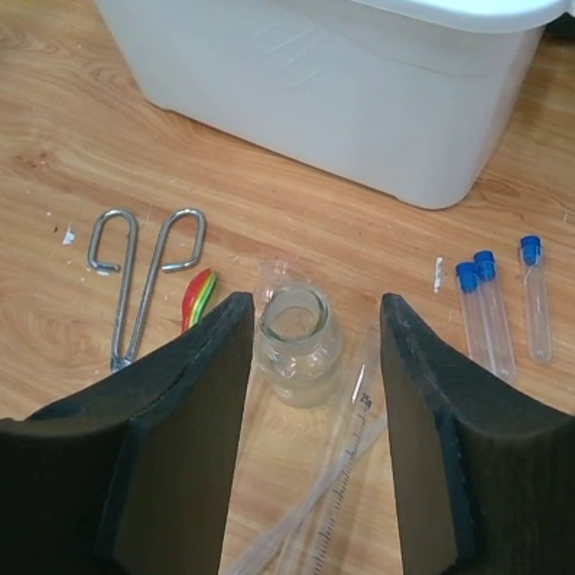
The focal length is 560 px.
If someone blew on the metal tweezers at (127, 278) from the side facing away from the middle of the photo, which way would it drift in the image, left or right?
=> right
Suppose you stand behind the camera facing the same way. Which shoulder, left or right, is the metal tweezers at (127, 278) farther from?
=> right
